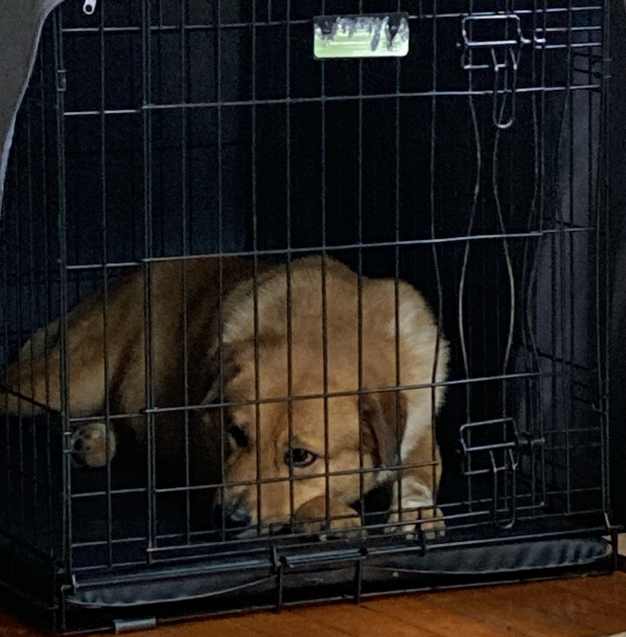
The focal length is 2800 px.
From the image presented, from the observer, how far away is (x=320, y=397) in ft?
18.6

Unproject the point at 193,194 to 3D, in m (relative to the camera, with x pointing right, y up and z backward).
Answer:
(-0.34, 0.35, -8.00)

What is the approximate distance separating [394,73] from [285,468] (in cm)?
134

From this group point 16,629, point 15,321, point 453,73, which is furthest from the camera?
point 15,321

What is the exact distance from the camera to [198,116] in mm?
7980

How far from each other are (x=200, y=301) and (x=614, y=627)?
1.68 metres

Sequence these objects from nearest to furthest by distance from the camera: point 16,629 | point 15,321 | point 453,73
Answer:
point 16,629
point 453,73
point 15,321

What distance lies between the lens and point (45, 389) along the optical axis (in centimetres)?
639

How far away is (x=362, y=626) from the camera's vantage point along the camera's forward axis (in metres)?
5.33

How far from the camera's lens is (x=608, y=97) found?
19.1ft

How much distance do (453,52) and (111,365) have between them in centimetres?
115

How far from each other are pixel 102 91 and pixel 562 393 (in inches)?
64.5

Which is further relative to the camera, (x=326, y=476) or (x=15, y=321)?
(x=15, y=321)

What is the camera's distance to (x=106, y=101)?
7643 mm

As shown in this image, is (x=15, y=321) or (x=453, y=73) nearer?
(x=453, y=73)

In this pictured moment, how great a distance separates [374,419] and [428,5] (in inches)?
44.3

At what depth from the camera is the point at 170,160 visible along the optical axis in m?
7.99

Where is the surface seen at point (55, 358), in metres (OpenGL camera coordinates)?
(-0.62, -0.10, -6.75)

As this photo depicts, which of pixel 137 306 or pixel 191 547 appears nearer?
pixel 191 547

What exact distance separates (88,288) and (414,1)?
6.67 ft

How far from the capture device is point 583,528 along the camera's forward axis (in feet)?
19.3

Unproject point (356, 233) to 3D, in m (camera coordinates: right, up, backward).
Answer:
(0.11, 0.22, -7.31)

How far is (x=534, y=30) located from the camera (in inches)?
218
